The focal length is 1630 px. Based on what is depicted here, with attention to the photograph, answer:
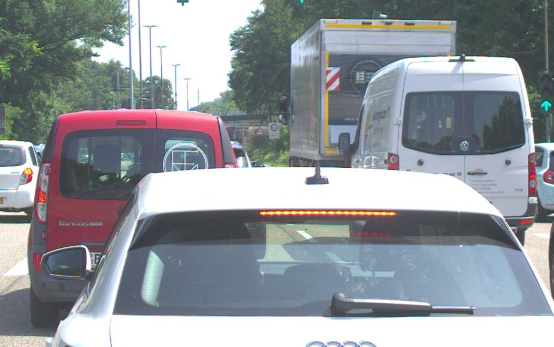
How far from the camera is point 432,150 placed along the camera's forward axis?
823 inches

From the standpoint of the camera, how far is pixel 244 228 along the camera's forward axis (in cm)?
463

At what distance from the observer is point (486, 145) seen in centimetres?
2094

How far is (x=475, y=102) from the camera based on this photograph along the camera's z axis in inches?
825

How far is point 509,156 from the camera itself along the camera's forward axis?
20930mm

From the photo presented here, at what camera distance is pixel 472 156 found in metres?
20.9

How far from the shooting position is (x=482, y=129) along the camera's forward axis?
68.7 ft

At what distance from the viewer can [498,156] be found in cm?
2088
